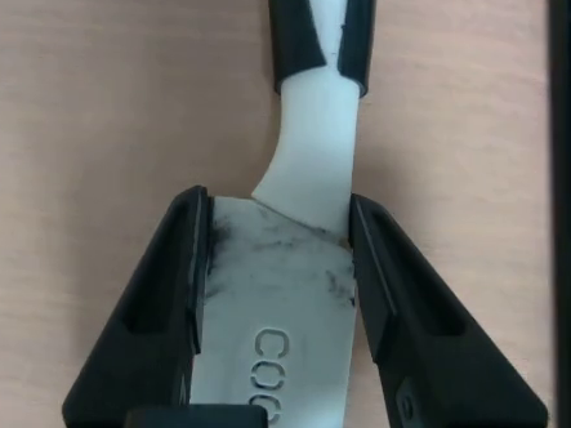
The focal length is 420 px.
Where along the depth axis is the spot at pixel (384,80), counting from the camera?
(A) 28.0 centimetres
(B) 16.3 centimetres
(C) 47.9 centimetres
B
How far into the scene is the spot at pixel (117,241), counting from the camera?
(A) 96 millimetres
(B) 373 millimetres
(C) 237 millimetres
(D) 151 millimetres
D
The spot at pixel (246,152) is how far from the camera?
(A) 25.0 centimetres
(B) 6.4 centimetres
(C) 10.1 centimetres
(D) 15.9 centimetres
D
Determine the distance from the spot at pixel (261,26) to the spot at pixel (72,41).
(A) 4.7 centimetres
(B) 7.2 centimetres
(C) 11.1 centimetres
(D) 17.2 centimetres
B
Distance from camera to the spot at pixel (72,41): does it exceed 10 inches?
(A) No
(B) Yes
A
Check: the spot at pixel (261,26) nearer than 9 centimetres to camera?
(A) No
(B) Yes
A
